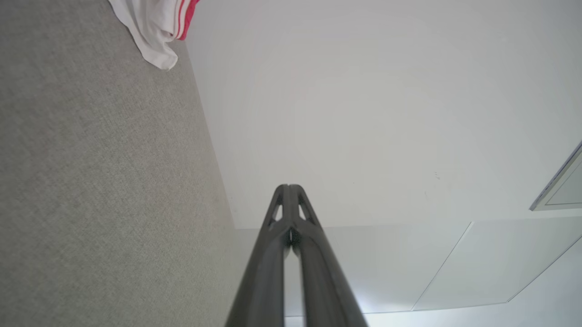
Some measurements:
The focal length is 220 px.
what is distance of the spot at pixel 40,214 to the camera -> about 5 inches
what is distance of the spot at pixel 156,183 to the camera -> about 9 inches
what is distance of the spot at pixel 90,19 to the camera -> about 6 inches
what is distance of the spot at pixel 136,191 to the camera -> about 8 inches
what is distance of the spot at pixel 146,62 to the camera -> about 9 inches
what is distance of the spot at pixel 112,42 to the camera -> about 7 inches
